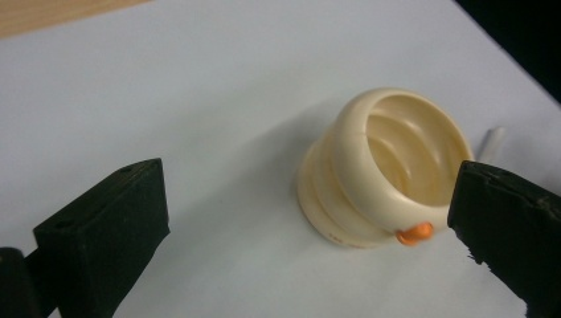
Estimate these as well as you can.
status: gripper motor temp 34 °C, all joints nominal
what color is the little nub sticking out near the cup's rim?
The little nub is orange.
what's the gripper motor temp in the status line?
The gripper motor temp is 34 °C.
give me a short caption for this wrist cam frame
Cream cup between dark gripper fingers
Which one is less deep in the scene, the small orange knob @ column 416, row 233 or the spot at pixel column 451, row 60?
Looking at the small orange knob @ column 416, row 233 and the spot at pixel column 451, row 60, the camera sits closer to the small orange knob @ column 416, row 233.
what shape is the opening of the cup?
The cup's opening is round.
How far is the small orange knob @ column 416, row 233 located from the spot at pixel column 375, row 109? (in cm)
A string stretched from the small orange knob @ column 416, row 233 to the spot at pixel column 375, row 109 would measure 9.3 cm.
